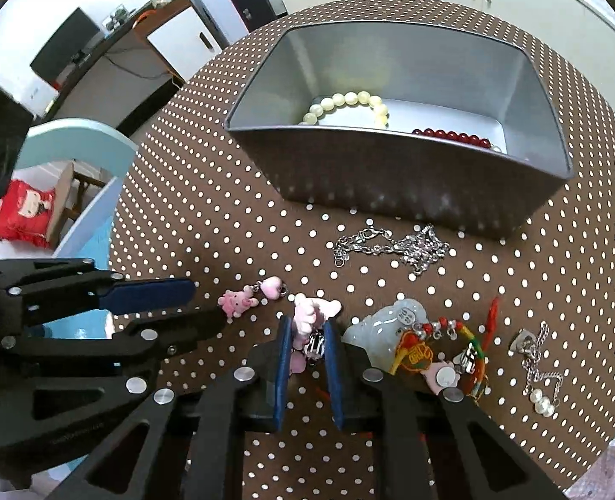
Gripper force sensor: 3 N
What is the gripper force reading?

The gripper force sensor reads 3 N.

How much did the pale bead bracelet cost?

Can't tell from the photo.

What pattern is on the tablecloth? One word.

Dots

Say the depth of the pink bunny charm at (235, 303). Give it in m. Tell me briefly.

Around 0.138 m.

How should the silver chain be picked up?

Gently, without tangling or pulling it.

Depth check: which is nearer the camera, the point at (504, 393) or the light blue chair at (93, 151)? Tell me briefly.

Going with the point at (504, 393).

